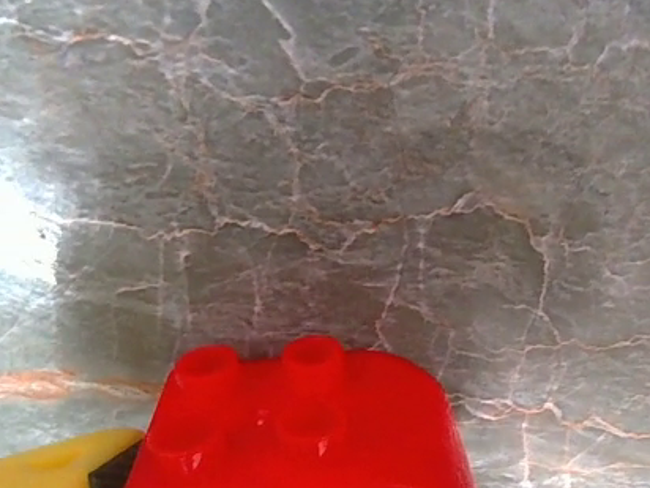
Operator: is the red brick @ [295, 474] left of the jaws
[1] Yes [2] No
Robot: [1] Yes
